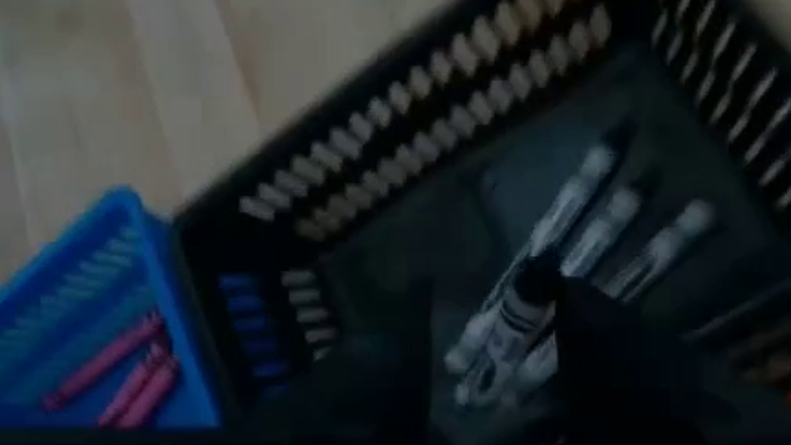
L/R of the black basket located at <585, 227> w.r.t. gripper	Right.
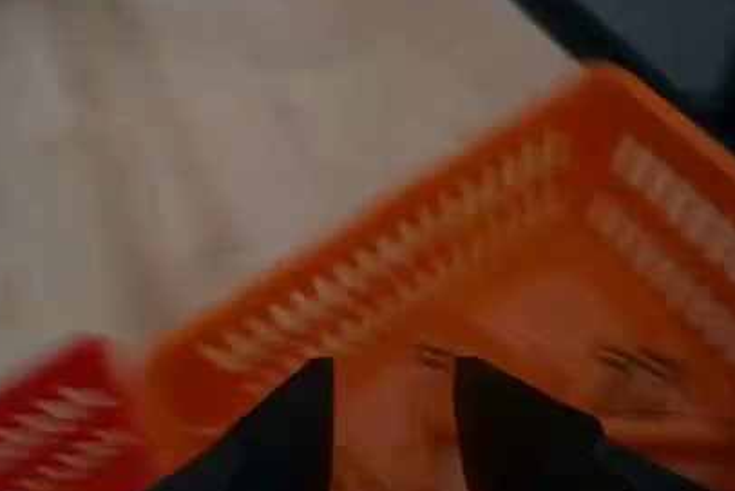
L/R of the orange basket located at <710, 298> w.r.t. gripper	Right.
